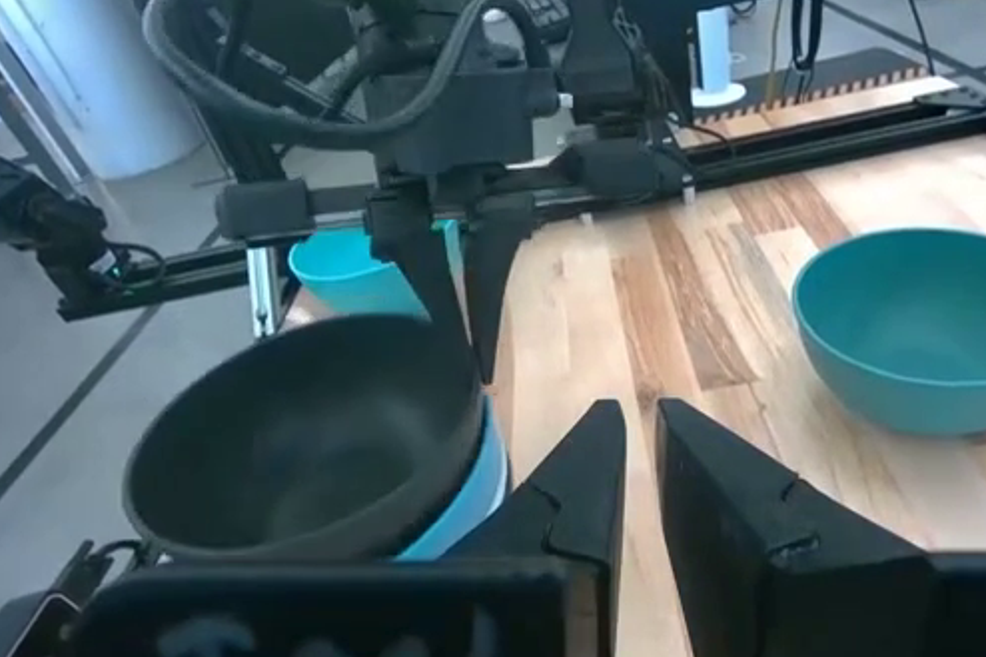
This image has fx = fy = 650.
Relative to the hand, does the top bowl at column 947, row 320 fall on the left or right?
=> Right.
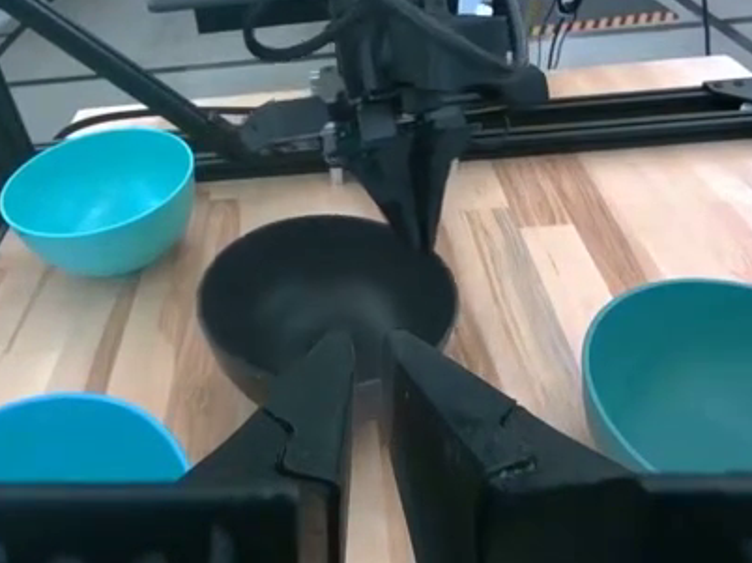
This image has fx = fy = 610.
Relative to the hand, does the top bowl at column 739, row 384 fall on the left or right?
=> Right.
